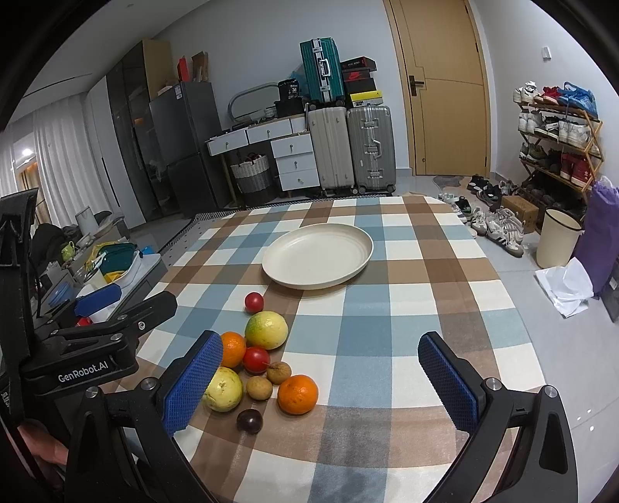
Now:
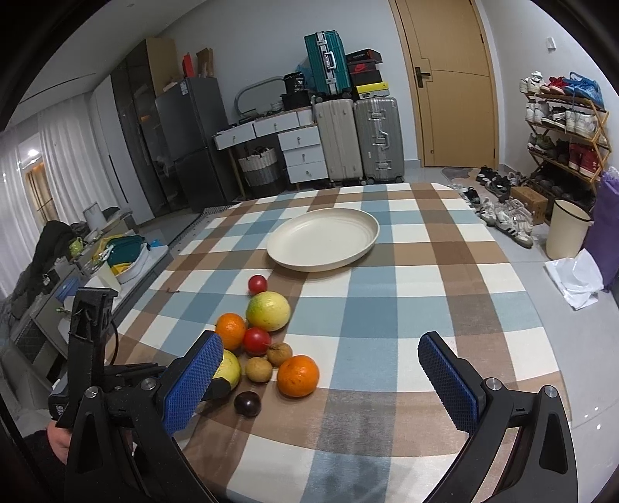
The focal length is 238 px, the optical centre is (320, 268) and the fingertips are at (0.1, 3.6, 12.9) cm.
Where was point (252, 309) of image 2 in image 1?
[251, 328]
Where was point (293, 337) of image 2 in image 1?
[291, 355]
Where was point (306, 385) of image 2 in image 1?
[307, 404]
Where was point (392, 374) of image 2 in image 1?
[387, 391]
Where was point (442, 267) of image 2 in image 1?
[434, 285]
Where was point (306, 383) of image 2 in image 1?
[307, 402]
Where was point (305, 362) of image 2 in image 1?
[305, 382]
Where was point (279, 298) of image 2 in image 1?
[278, 318]
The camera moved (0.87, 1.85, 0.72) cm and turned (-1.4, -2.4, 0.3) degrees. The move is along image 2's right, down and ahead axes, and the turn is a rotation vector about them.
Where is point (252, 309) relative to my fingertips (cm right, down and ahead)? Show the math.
Same point in image 1: (251, 328)
Lens distortion: too large to triangulate
Depth by eye ≈ 26.5 cm
Right of the camera ≈ -7.9 cm
Down from the camera ≈ 4.7 cm
Offset = (right, down, depth) - fingertips = (-7.9, 4.7, 26.5) - (0.1, 3.6, 12.9) = (-8.0, 1.1, 13.6) cm
Would closing now pinch that exact spot? no
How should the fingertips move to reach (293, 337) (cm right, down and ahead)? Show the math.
Same point in image 1: (291, 355)
Lens distortion: too large to triangulate
Depth by eye ≈ 27.2 cm
Right of the camera ≈ -3.2 cm
Down from the camera ≈ 8.1 cm
Offset = (right, down, depth) - fingertips = (-3.2, 8.1, 27.2) - (0.1, 3.6, 12.9) = (-3.3, 4.5, 14.3) cm
Would closing now pinch that exact spot? no
